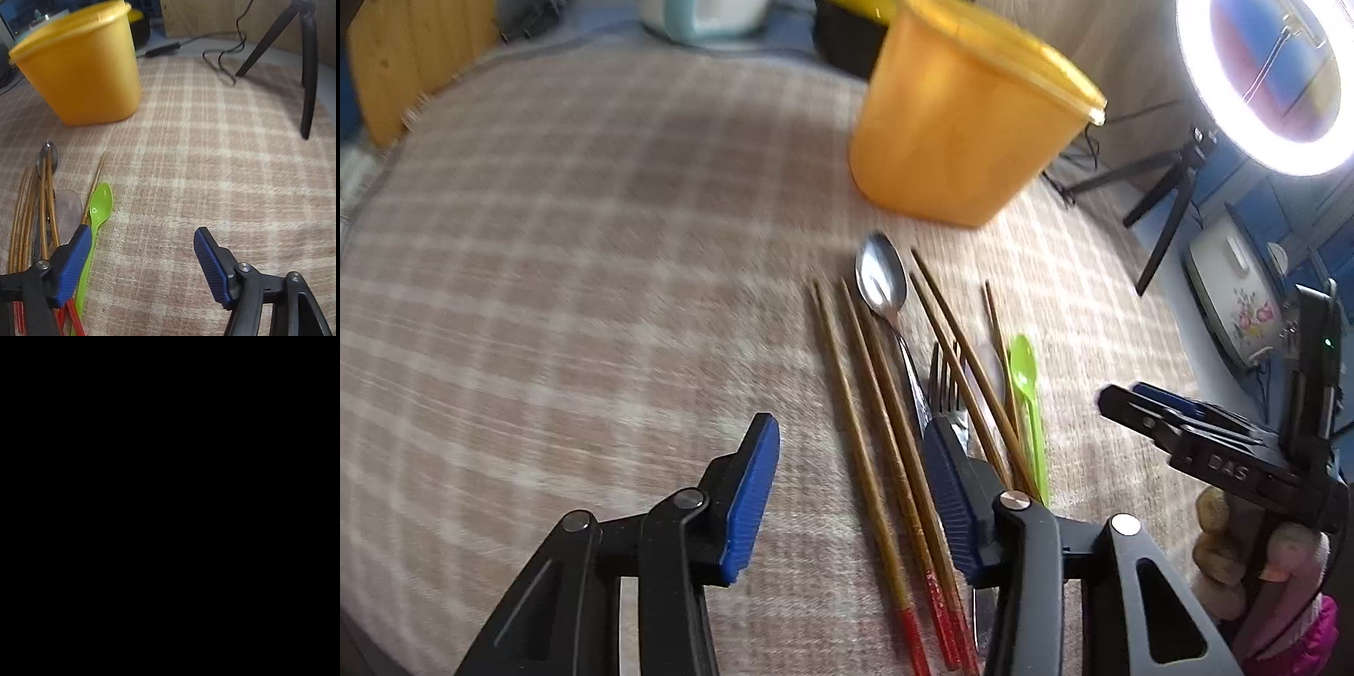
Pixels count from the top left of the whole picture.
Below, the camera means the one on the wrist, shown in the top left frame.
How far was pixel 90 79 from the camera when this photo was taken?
17.6 cm

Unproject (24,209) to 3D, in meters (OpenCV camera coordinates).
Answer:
(-0.177, 0.051, 0.184)

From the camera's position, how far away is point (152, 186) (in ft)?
0.63

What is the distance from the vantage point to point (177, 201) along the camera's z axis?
0.18 m

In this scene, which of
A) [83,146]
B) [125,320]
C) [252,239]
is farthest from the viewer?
[83,146]

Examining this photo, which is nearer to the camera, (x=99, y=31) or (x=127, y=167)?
(x=99, y=31)

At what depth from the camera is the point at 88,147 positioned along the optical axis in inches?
8.91

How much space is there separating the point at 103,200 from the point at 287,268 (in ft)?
0.64

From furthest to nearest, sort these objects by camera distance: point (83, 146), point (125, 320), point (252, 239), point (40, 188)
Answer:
point (83, 146), point (40, 188), point (252, 239), point (125, 320)

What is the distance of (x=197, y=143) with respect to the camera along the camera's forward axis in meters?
0.21

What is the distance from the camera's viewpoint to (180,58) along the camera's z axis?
1.059ft

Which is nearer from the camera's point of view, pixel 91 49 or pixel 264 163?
pixel 91 49

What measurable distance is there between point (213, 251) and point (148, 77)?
286mm

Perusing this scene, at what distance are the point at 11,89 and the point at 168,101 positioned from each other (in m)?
0.49

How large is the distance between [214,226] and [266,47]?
0.25 meters

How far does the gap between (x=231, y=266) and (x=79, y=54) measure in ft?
0.66

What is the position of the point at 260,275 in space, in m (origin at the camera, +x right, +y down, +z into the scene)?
(0.043, 0.047, 0.068)

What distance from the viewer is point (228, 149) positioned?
0.679 feet

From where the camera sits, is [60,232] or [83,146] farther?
[83,146]

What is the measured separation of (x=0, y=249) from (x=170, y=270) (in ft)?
0.72

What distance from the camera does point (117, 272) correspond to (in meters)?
0.15

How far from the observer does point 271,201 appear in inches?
6.76

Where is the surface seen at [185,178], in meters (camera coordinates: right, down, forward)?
(0.017, 0.010, 0.193)
